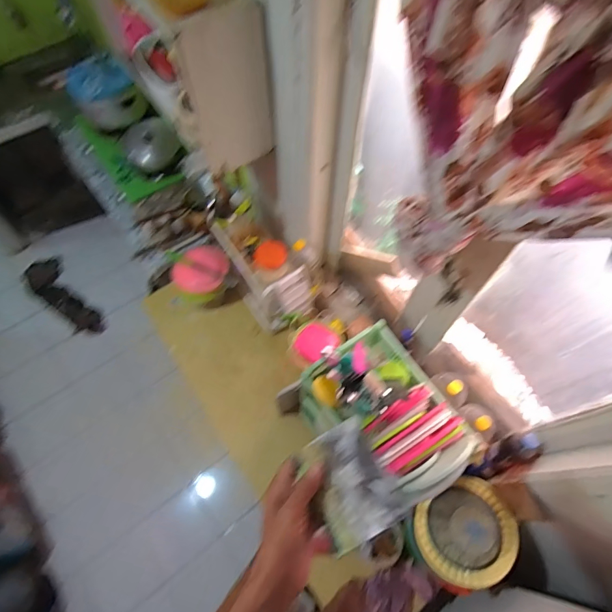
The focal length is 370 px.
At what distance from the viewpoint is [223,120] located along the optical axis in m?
0.943

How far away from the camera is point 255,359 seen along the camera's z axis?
64.87 inches

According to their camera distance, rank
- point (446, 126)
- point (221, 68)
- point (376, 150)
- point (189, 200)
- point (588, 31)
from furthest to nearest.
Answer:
point (189, 200)
point (376, 150)
point (221, 68)
point (446, 126)
point (588, 31)

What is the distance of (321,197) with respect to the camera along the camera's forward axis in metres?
1.173

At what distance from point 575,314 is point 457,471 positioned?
379 millimetres

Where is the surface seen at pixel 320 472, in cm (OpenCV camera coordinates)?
(1.7, 19.3, 43.0)

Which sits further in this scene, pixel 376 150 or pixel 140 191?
pixel 140 191

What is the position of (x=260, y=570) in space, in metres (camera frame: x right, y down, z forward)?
(-0.045, 0.261, 0.367)

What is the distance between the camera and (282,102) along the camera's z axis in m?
0.953

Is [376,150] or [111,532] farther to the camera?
[111,532]

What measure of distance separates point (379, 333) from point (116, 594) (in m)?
2.038

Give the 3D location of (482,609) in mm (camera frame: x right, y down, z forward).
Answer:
(533, 917, 1121)

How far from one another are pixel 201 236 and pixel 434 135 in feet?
4.544

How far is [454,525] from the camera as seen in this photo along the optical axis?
3.208ft

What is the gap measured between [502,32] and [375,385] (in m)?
0.627

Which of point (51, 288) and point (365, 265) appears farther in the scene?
point (51, 288)

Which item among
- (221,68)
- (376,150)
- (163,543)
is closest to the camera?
(221,68)

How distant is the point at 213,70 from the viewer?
0.831 metres

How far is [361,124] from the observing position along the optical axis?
2.982 ft

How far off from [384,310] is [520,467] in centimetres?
60.5

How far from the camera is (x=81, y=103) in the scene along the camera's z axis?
5.854 ft

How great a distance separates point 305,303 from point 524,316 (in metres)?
0.751

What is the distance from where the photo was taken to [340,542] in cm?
39.7
